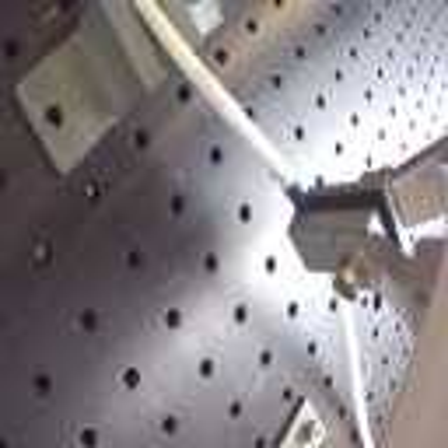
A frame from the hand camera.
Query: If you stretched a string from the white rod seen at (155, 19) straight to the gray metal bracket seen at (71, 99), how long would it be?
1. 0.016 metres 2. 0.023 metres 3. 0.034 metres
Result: 3.
